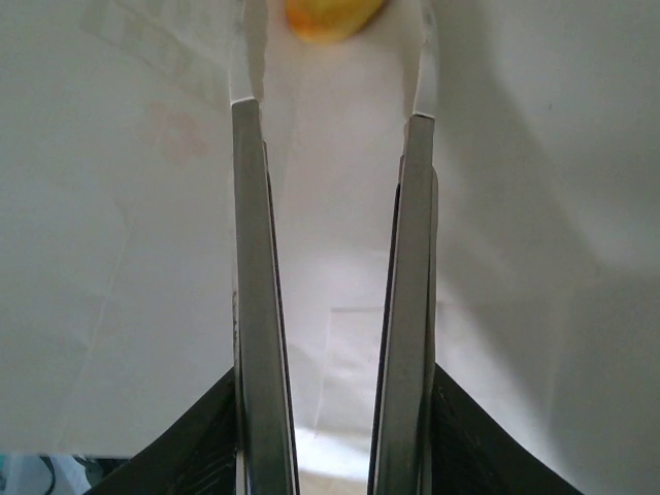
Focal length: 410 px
So how far away from us is pixel x=176, y=272 in this picture (centimeters)?
About 29.7cm.
Out of pixel x=510, y=255 and pixel x=344, y=469, which is closer in?
Pixel x=510, y=255.
I'd like to know which is nearer the camera: pixel x=305, y=301 or pixel x=161, y=190.
Pixel x=305, y=301.
Tell me the distance from the viewpoint to pixel x=292, y=189. [centimeters]
About 25.7cm.
